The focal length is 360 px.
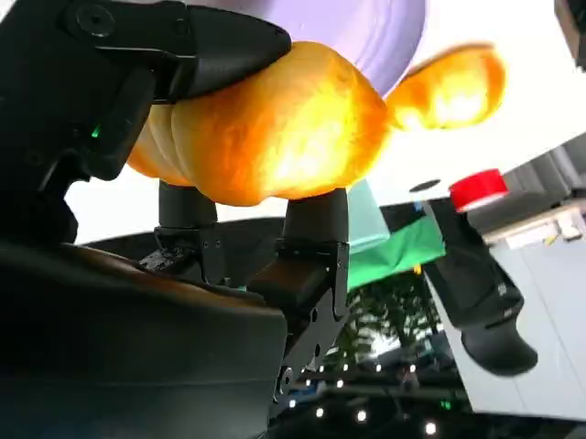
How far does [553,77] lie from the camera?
346 mm

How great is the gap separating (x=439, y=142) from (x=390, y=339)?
4229mm

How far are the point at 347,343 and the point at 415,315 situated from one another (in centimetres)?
86.8

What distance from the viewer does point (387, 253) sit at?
1007 mm

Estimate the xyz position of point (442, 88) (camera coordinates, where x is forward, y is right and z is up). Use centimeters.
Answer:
(26.5, 11.1, 10.0)

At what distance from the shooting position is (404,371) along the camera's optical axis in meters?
4.550

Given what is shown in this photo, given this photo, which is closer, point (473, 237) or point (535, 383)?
point (473, 237)

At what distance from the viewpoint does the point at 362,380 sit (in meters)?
4.639

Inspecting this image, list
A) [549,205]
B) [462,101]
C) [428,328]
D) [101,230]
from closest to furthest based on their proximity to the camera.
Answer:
1. [462,101]
2. [101,230]
3. [549,205]
4. [428,328]

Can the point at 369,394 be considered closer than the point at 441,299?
No

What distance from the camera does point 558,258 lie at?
181.2 cm

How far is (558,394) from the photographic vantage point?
74.05 inches

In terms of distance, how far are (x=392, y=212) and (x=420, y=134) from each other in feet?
2.065

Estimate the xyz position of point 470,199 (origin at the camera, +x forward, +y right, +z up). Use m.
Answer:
(0.643, 0.318, 0.041)

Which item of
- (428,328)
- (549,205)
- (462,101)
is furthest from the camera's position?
(428,328)

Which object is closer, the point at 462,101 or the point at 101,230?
the point at 462,101

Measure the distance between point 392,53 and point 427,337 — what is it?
4.795 m

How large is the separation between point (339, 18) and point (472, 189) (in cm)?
52.3

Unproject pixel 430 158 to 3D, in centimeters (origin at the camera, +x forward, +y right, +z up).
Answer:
(48.6, 18.6, 8.7)

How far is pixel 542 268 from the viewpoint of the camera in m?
1.859

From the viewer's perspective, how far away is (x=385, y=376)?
4587 mm

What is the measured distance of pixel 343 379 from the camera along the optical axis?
184.13 inches

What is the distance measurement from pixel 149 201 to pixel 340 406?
497.5 cm
